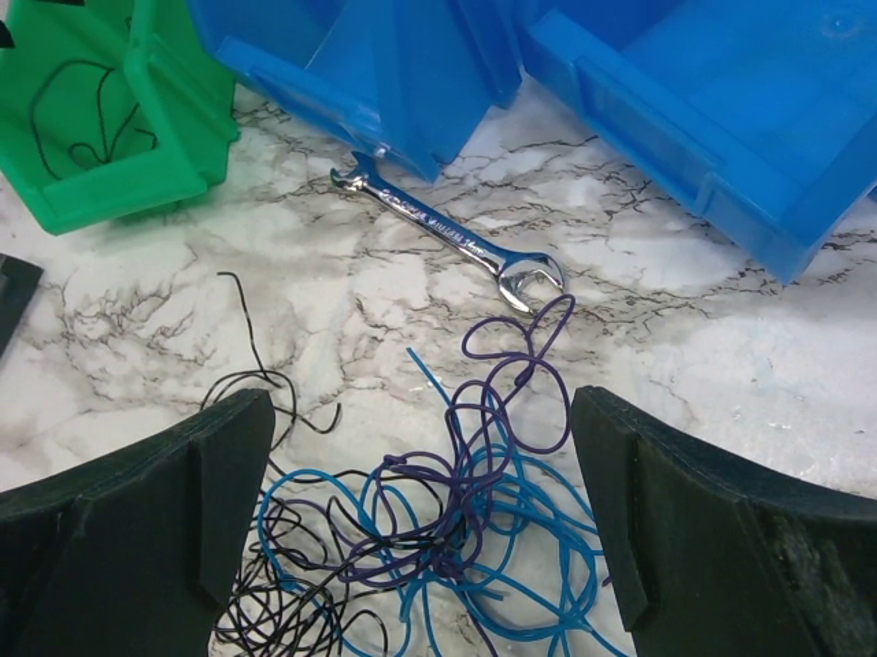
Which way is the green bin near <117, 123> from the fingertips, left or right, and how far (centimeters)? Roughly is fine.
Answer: Maybe 22 cm left.
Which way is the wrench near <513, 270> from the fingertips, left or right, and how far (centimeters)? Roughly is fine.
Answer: Maybe 4 cm right.
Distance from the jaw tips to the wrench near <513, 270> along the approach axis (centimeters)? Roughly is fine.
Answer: Something like 10 cm.
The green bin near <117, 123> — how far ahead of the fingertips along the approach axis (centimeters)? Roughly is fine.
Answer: 28 cm or so.
